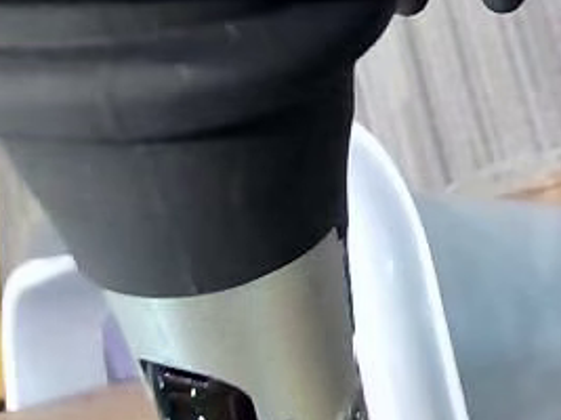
Identify whichever of point (299, 416) and point (400, 108) lies farther from the camera.
[A] point (299, 416) [B] point (400, 108)
B
Find the distance between point (309, 343) and the camera.
[A] 7.1 cm [B] 12.6 cm
A
Please tell me whether point (246, 108) or point (499, 158) is farther from the camera.
[A] point (499, 158) [B] point (246, 108)
A
Point (507, 82) closer than 41 cm to the lens?
[A] Yes [B] No
B
How far into the scene is point (490, 160), counting from the camera?
[A] 121.5 cm [B] 70.9 cm [C] 41.4 cm [D] 208.2 cm
B
Estimate the true distance between point (499, 158) and point (400, 108).
[A] 10.0 cm [B] 16.1 cm
B
Estimate how far point (299, 416) lies from point (309, 343) in the physical scene.
1.0 cm
